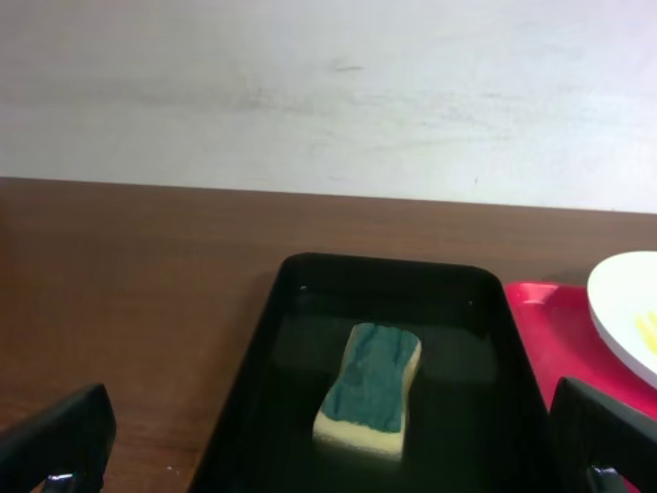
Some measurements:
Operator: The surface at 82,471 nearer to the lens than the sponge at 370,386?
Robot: yes
